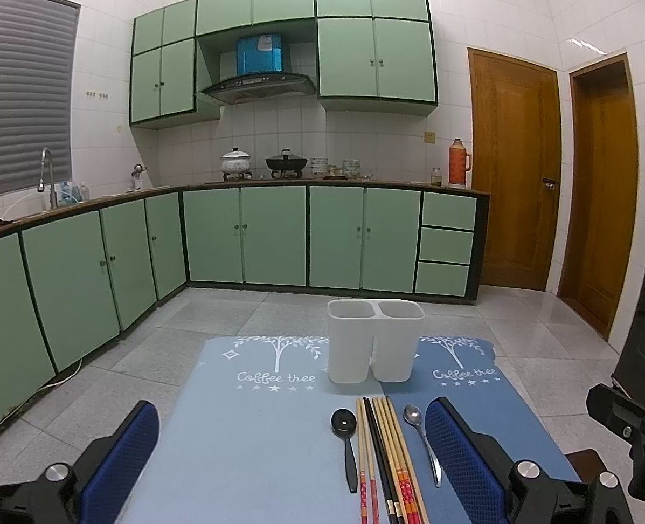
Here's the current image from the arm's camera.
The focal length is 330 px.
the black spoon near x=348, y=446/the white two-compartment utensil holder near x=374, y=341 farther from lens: the white two-compartment utensil holder
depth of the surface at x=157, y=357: 144 cm
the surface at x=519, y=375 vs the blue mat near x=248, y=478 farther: the surface at x=519, y=375
